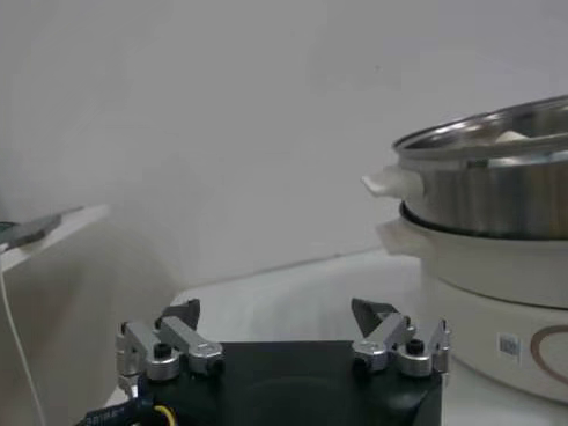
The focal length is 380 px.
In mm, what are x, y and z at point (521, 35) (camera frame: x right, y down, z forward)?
(392, -294, 657)

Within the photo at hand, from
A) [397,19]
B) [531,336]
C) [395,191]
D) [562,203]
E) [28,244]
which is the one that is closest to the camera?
[562,203]

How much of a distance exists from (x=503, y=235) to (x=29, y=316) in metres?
0.899

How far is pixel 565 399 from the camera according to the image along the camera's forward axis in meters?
0.310

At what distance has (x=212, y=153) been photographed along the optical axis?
2.319 feet

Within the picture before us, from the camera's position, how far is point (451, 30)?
2.155 feet

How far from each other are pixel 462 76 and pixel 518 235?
1.554 feet

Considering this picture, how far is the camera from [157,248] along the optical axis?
2.457 ft

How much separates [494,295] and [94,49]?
2.362 ft

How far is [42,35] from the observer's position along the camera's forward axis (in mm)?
660

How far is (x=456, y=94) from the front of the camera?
0.680 metres

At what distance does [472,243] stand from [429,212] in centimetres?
5.2

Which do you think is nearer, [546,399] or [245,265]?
[546,399]

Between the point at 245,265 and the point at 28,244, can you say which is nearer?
the point at 28,244

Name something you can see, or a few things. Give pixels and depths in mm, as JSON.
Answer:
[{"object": "steamer", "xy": [531, 175], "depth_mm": 274}]

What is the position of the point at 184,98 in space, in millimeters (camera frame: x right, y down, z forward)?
(-183, -208, 685)

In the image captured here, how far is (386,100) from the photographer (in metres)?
0.684

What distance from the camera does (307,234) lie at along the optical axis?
741 mm
